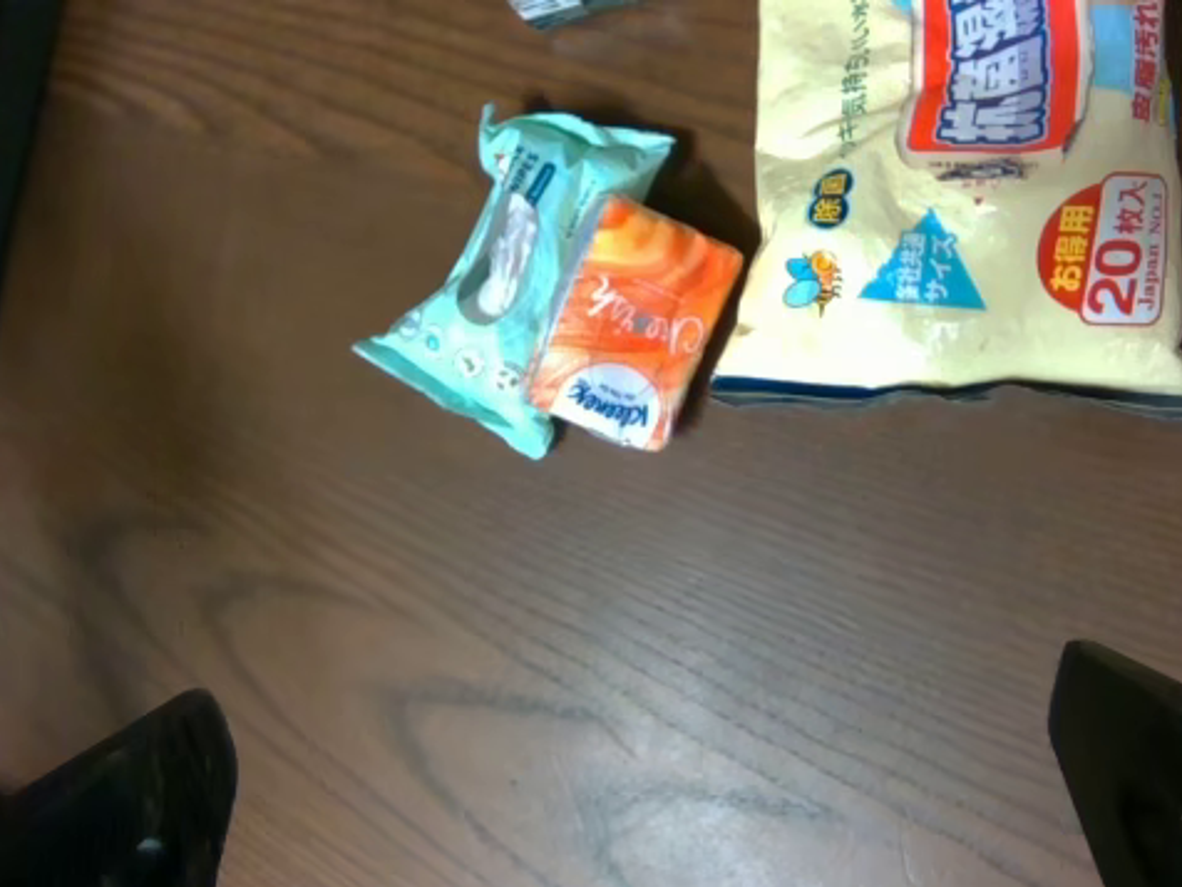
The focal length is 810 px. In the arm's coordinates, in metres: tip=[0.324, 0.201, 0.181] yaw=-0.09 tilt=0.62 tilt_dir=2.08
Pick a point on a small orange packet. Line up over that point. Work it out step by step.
Small orange packet: at (654, 277)
Where the gripper would land: (829, 590)
Gap right in the image ≈ -0.048 m
Gap up in the image ≈ 0.100 m
Image right, in the arm's axes = (cos(yaw), sin(yaw)) = (cos(-0.09), sin(-0.09)) = (0.996, -0.090)
Image up, in the arm's axes = (-sin(yaw), cos(yaw)) = (0.090, 0.996)
Move = gap right × image right + gap up × image up = -0.048 × (0.996, -0.090) + 0.100 × (0.090, 0.996) = (-0.039, 0.104) m
Goal = tip + move = (0.324, 0.201) + (-0.039, 0.104) = (0.285, 0.305) m
Length of the move = √((-0.039)² + 0.104²) = 0.111 m
Lined up before moving (within 0.02 m)? 0.111 ≥ 0.02, so no
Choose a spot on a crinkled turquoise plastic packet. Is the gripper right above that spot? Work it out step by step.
Crinkled turquoise plastic packet: at (460, 349)
Where the gripper would land: (829, 590)
Gap right in the image ≈ -0.123 m
Gap up in the image ≈ 0.082 m
Image right, in the arm's axes = (cos(yaw), sin(yaw)) = (cos(-0.09), sin(-0.09)) = (0.996, -0.090)
Image up, in the arm's axes = (-sin(yaw), cos(yaw)) = (0.090, 0.996)
Move = gap right × image right + gap up × image up = -0.123 × (0.996, -0.090) + 0.082 × (0.090, 0.996) = (-0.115, 0.093) m
Goal = tip + move = (0.324, 0.201) + (-0.115, 0.093) = (0.209, 0.294) m
Length of the move = √((-0.115)² + 0.093²) = 0.148 m
Lined up (within 0.02 m)? 0.148 ≥ 0.02, so no
